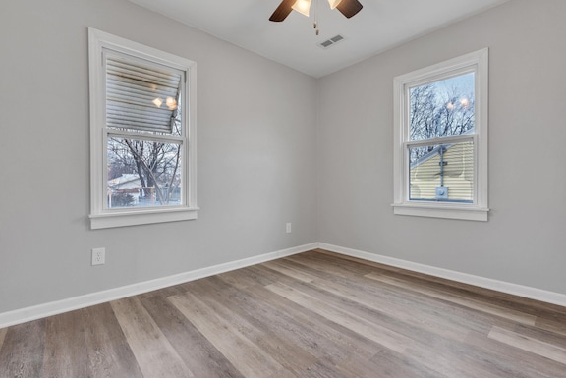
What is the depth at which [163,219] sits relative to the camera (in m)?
2.68

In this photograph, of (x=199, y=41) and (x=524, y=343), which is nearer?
(x=524, y=343)

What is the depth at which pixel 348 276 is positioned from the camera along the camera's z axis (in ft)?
9.74

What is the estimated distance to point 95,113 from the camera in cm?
228

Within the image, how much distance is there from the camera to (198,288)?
2.66 m

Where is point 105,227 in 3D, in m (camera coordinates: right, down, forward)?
(-1.51, 0.33, 2.34)

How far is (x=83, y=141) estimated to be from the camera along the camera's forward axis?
88.3 inches

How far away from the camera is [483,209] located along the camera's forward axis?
2.58 metres

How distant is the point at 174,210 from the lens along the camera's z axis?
2736mm

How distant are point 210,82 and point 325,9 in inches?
54.5

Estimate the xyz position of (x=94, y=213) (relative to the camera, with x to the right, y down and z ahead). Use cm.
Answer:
(-156, 20, 228)

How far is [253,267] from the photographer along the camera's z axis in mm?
3291

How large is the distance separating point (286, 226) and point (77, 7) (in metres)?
3.08

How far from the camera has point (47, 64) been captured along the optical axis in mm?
2090

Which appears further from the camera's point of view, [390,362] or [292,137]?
[292,137]

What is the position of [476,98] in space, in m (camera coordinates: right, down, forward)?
(1.91, -0.90, 2.69)

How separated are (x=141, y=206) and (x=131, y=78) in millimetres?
1220

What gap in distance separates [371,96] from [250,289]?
108 inches

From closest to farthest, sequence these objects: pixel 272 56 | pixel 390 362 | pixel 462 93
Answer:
pixel 390 362 < pixel 462 93 < pixel 272 56

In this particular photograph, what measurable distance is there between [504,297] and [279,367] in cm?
215

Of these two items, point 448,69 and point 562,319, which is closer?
point 562,319

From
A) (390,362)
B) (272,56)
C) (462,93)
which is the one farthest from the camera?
(272,56)

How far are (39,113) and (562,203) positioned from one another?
13.7 feet
